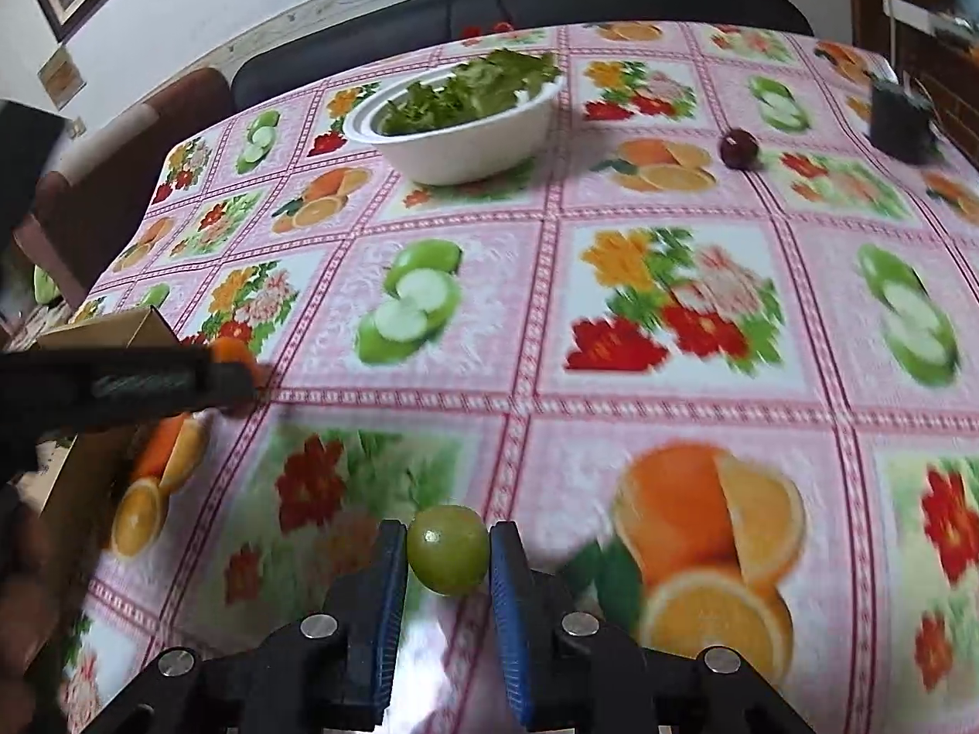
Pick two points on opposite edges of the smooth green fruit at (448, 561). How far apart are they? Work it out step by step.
Actual span ≈ 2.4 cm
Endpoints: (448, 504), (448, 597)
Span in pixels = 597 − 504 = 93 px
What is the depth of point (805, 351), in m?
0.146
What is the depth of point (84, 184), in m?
0.957
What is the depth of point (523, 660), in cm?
7.3
